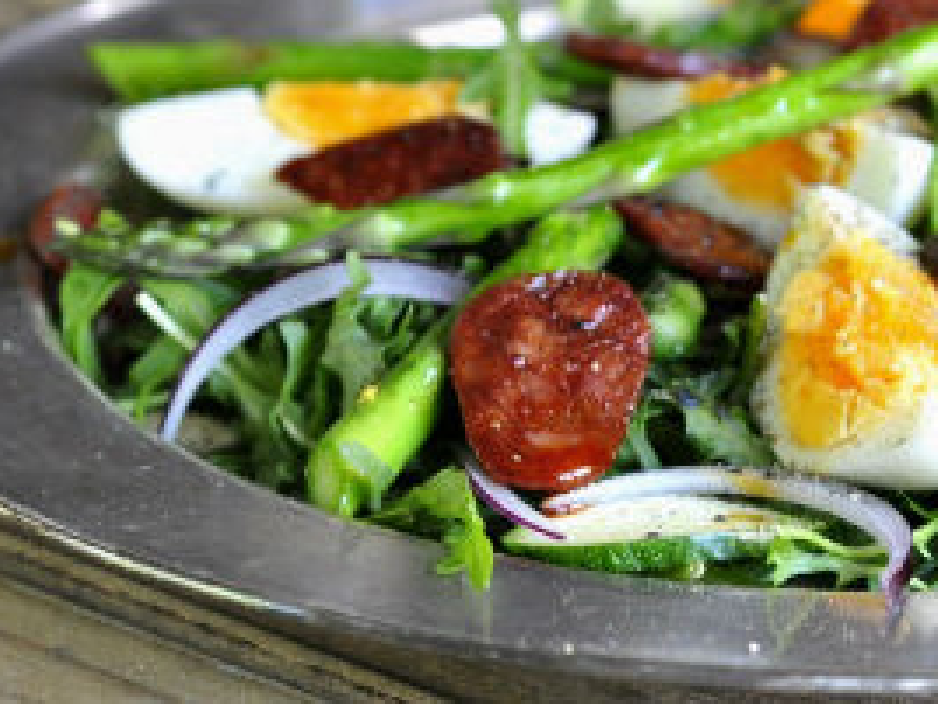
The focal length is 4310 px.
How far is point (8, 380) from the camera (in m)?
0.50
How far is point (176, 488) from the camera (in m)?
0.47
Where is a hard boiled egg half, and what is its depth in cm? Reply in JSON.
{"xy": [292, 127], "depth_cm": 56.6}
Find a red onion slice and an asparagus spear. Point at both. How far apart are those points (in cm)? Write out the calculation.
Red onion slice: pixel (768, 492), depth ≈ 49.0 cm
Asparagus spear: pixel (551, 180), depth ≈ 52.9 cm
Gap in the image plane ≈ 4.5 cm
Depth gap = 52.9 − 49.0 = 3.9 cm
Distance = √(gap in the image plane² + depth gap²) = √(4.5² + 3.9²) = 6.0 cm
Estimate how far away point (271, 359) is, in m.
0.52
